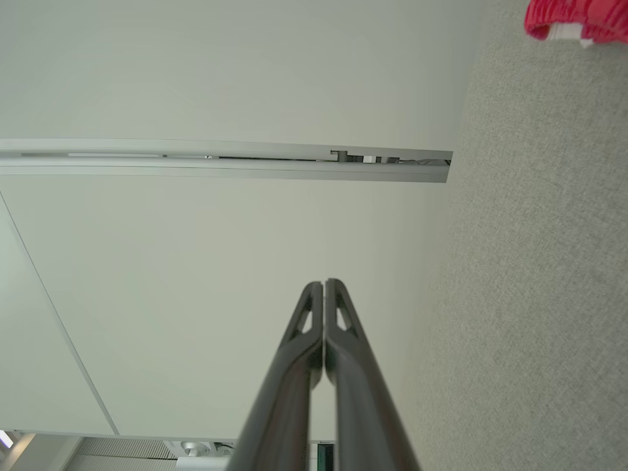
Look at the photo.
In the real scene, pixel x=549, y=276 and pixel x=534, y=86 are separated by 125 millimeters, point to point.
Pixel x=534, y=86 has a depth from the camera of 204 millimeters.
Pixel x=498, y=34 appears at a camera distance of 262 millimeters.
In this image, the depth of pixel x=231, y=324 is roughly 724 millimeters.
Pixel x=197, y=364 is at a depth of 793 millimeters.
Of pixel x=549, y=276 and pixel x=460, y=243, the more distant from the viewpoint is pixel x=460, y=243.
